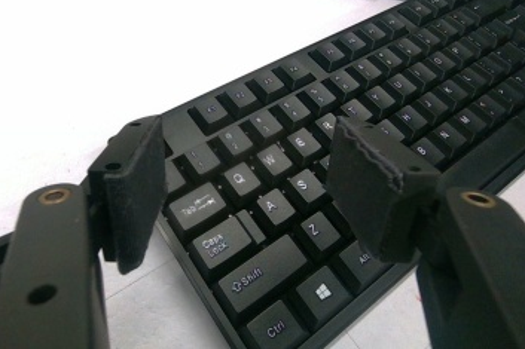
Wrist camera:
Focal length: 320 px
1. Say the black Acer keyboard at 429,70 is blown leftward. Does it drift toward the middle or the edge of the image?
the middle
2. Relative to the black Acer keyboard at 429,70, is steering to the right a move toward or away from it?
toward
